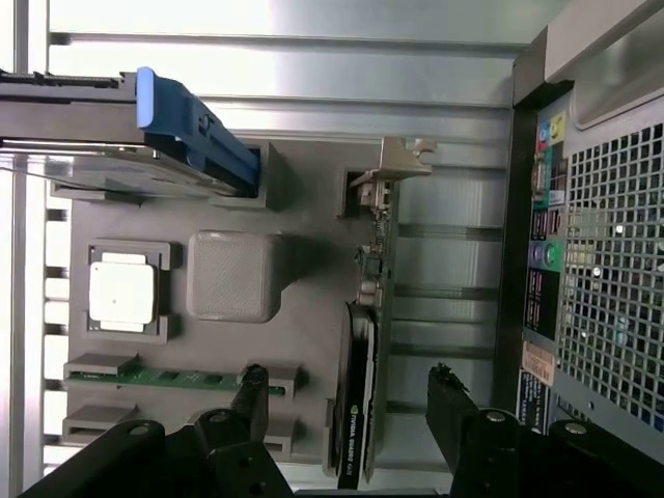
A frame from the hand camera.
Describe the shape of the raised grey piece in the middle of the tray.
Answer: It is roughly square with rounded corners.
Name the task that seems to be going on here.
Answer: Sorting or handling computer parts
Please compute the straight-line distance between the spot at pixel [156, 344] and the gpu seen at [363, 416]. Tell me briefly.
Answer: ~0.154 m
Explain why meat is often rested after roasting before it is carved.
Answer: Resting helps the meat hold on to its juices when it is cut.
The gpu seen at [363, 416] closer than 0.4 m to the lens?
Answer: Yes
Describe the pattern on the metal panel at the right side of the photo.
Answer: A grid of small square holes
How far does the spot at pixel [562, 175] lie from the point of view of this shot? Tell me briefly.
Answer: Roughly 0.217 m from the viewpoint.
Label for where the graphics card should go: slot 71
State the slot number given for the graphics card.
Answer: The graphics card should go in slot 71.
